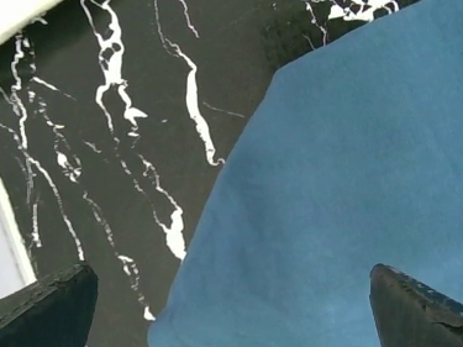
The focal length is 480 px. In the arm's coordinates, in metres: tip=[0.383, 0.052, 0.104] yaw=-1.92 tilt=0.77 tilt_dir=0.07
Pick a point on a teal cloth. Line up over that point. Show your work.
Teal cloth: at (450, 145)
Spot straight below the gripper: (305, 223)
Error right in the picture ≈ 0.062 m
Error up in the picture ≈ 0.040 m
Picture right, in the arm's axes = (cos(yaw), sin(yaw)) = (cos(-1.92), sin(-1.92)) = (-0.342, -0.940)
Picture up, in the arm's axes = (-sin(yaw), cos(yaw)) = (0.940, -0.342)
Move = error right × picture right + error up × picture up = 0.062 × (-0.342, -0.940) + 0.040 × (0.940, -0.342) = (0.016, -0.072) m
New position = tip + move = (0.383, 0.052) + (0.016, -0.072) = (0.399, -0.020) m
Length of the move = √(0.016² + (-0.072)²) = 0.074 m
Already lined up (within 0.02 m)? 0.074 ≥ 0.02, so no
